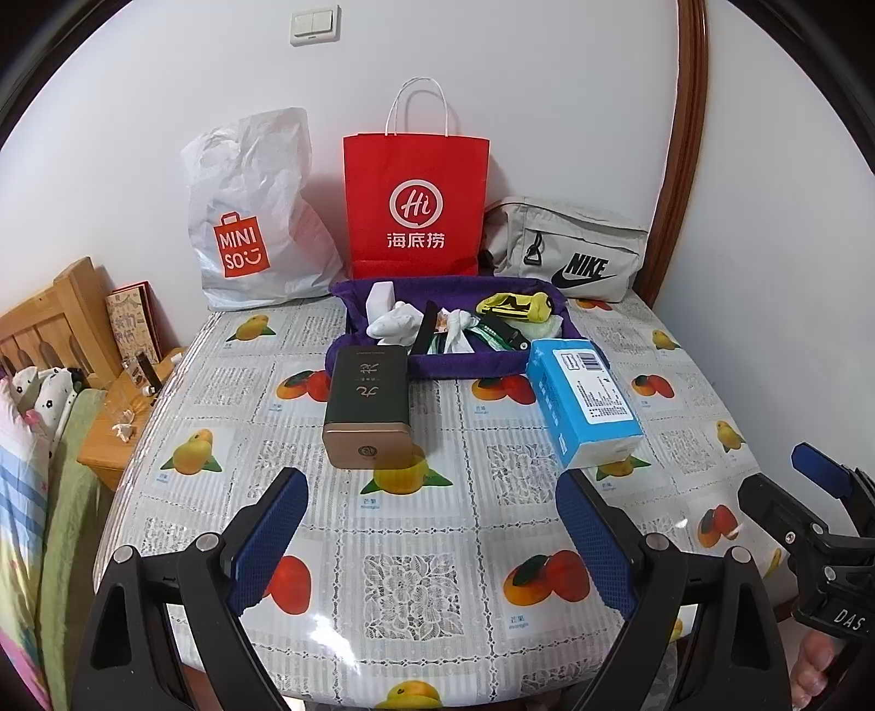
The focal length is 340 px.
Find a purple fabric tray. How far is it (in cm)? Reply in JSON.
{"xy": [378, 290], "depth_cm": 46.9}
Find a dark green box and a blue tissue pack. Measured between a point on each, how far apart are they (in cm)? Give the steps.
Dark green box: at (369, 405), depth ≈ 30.6 cm
Blue tissue pack: at (583, 400), depth ≈ 33.3 cm
Difference in the image plane ≈ 21.8 cm
Depth difference = 33.3 - 30.6 = 2.7 cm
Distance = sqrt(difference in the image plane^2 + depth difference^2) = sqrt(21.8^2 + 2.7^2) = 22.0 cm
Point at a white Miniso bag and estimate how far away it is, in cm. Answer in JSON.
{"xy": [252, 219], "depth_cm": 39.1}
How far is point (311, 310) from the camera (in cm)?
52.4
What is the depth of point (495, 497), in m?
0.31
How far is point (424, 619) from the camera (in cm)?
22.2
